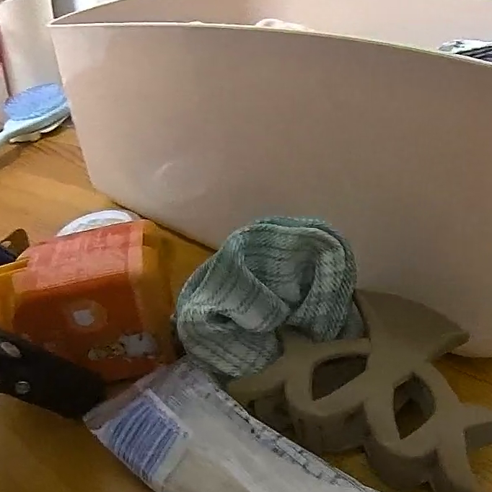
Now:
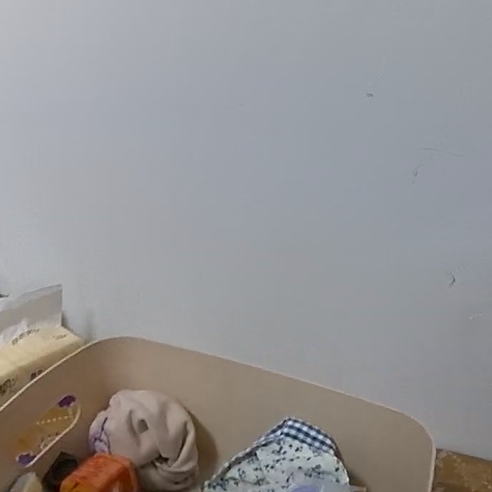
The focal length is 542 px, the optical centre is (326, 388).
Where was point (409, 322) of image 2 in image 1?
out of view
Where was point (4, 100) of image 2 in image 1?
out of view
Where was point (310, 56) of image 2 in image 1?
out of view
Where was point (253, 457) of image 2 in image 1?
hidden
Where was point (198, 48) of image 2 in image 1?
out of view
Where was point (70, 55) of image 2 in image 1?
out of view
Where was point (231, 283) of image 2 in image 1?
out of view
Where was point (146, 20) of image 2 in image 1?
out of view
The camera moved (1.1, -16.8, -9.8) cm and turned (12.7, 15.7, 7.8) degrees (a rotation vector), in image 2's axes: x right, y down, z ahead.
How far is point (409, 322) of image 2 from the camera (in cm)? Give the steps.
Match in image 1: out of view, so can't triangulate
Estimated depth ≈ 47.4 cm
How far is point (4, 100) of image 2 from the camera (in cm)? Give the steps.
Match in image 1: out of view, so can't triangulate
Estimated depth ≈ 45.1 cm
